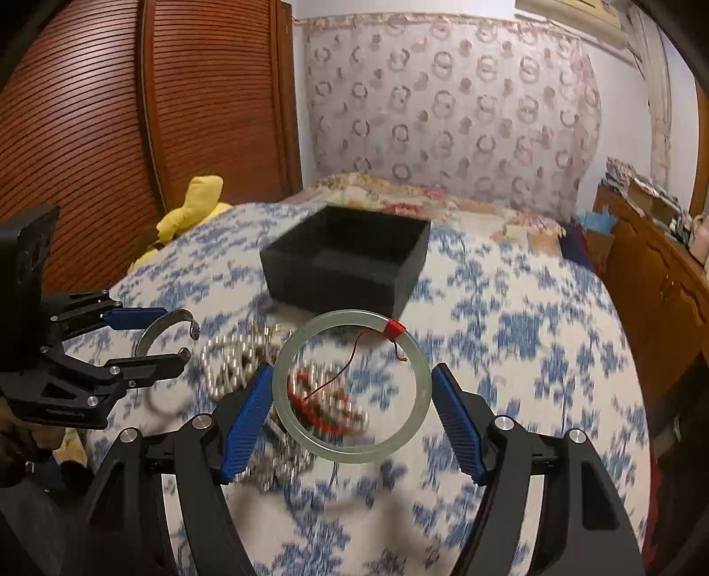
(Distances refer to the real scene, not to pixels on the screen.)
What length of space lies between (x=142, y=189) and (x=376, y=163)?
5.833 feet

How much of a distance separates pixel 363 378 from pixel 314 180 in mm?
2431

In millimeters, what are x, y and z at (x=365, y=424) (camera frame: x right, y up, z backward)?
(8, -83, -168)

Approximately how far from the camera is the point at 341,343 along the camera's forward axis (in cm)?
22.5

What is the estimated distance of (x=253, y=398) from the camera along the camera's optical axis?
9.4 cm

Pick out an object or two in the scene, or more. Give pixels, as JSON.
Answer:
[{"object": "pale green jade bangle", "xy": [419, 399]}, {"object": "red thread knot", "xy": [393, 329]}, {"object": "ribbed wooden wardrobe door", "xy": [133, 111]}]

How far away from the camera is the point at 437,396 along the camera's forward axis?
0.342 ft

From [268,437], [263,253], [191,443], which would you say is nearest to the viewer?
[191,443]

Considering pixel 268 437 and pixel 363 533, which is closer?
pixel 363 533

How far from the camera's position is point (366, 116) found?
1795 millimetres

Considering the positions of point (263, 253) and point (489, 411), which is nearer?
point (489, 411)

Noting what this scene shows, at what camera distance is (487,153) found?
161.8cm

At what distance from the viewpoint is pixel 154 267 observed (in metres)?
0.343

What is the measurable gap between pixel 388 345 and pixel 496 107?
2.053m

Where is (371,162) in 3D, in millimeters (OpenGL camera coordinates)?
(149, 1108, -2028)

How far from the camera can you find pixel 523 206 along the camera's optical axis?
67.33 inches

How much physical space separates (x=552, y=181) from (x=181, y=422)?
2269 millimetres

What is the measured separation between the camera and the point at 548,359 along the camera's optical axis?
0.194m
